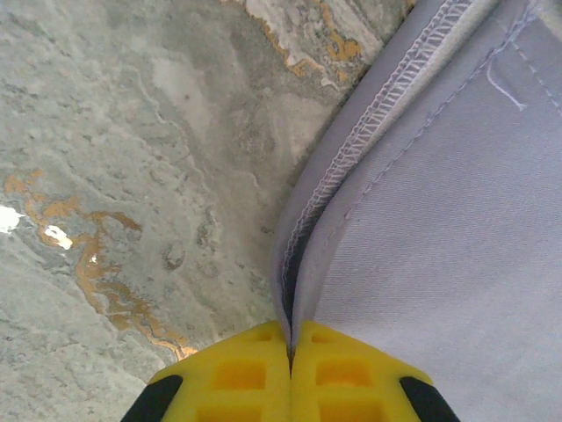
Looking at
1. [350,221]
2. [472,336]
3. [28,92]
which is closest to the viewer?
[28,92]

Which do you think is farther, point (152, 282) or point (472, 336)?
point (472, 336)

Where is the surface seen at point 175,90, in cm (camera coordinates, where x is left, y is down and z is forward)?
(2.3, -2.5, 7.1)

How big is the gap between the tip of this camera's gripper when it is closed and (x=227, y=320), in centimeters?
1.8

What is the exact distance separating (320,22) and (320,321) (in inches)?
2.92

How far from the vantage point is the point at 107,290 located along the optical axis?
0.08 m

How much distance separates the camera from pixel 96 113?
0.225 ft

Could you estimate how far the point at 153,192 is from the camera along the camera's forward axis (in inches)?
3.02

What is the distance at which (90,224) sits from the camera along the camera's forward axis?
7.6 centimetres

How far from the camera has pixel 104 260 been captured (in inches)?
3.13

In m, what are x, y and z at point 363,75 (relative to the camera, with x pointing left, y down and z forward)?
(-0.018, -0.031, 0.079)

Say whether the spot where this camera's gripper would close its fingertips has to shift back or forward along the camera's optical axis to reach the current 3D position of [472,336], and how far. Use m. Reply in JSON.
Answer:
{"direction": "forward", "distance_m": 0.018}

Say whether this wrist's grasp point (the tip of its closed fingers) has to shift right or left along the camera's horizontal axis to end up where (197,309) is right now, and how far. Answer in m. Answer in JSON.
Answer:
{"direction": "left", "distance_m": 0.024}

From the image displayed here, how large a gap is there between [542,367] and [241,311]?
11.8cm

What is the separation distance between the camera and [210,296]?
9.0 centimetres

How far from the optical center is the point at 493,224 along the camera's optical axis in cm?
9.7

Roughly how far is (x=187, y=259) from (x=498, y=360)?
0.367 ft

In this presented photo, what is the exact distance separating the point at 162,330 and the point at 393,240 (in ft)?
0.21

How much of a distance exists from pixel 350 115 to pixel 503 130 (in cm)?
4.2

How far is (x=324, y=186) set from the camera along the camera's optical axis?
7.9 centimetres

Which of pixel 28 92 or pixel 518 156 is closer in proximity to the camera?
pixel 28 92

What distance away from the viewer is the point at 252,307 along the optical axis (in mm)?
94

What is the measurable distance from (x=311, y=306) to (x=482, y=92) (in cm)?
6.8

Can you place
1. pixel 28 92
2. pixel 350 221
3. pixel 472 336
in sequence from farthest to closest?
pixel 472 336 → pixel 350 221 → pixel 28 92

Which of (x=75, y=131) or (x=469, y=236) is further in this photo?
(x=469, y=236)

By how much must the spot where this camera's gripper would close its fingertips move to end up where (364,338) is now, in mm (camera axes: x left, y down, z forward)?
(-22, 2, 8)

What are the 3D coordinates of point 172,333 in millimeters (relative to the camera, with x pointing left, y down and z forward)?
(30, 32, 91)
